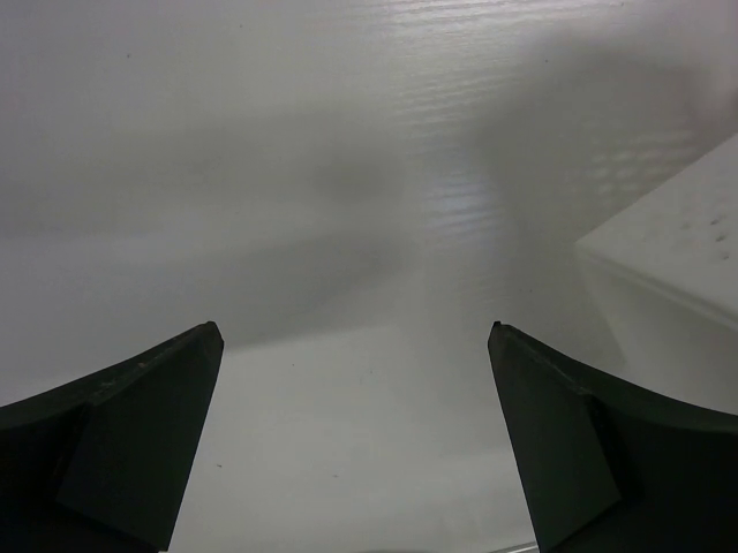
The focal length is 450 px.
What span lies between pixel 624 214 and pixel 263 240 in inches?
6.46

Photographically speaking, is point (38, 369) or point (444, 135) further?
point (38, 369)

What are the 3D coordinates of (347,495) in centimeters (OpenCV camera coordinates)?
(-1.6, 14.0, 28.7)

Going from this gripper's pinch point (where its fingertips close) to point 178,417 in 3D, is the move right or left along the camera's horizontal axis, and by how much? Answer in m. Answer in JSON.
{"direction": "left", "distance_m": 0.043}

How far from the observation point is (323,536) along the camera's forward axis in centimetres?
30.6

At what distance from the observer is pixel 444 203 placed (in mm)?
191

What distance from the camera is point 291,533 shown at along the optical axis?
29.8cm

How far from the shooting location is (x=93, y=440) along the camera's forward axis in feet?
0.267

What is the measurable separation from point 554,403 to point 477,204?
0.376ft

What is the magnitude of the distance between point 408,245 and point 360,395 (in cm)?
9.2

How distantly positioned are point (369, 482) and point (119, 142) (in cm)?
23.4

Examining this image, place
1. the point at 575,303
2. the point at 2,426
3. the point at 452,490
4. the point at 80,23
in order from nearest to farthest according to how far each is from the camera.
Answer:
the point at 2,426 → the point at 80,23 → the point at 575,303 → the point at 452,490

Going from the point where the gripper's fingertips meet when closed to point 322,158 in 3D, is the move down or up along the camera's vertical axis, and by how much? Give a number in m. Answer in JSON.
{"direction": "up", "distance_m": 0.064}

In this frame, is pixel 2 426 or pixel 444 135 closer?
pixel 2 426

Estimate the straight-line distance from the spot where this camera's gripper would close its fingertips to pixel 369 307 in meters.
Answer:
0.064

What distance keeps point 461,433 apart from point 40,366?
222 mm

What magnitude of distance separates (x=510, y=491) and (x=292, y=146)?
0.912 feet

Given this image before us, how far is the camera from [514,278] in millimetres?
218

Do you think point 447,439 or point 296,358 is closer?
point 296,358

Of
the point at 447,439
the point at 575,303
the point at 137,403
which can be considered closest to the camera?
the point at 137,403

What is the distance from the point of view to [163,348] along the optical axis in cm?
11.7

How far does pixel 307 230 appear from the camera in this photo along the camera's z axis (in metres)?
0.187

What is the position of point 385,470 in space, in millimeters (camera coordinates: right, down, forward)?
(8, 120, 280)

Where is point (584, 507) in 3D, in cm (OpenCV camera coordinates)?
(3.9, 4.2, 8.2)

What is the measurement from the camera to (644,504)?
6.5cm

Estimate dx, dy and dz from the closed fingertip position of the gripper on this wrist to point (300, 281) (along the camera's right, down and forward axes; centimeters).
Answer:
(-2.5, -1.6, 5.1)

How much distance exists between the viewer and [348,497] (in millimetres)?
288
